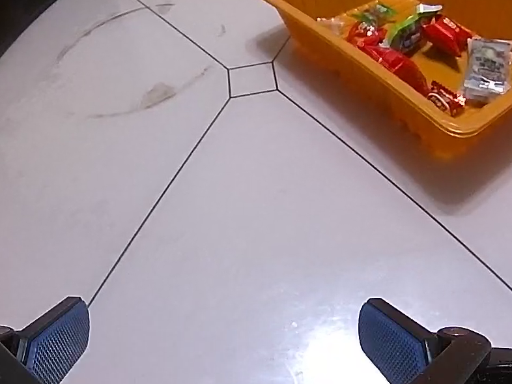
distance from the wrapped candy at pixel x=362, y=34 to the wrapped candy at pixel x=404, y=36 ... 4.6cm.
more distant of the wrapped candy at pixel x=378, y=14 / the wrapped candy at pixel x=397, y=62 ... The wrapped candy at pixel x=378, y=14.
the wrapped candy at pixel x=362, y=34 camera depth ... 45.0cm.
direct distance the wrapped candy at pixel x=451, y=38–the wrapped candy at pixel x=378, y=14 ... 9.1cm.
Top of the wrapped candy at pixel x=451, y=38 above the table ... 3.6cm.
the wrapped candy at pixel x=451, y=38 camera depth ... 40.6cm.
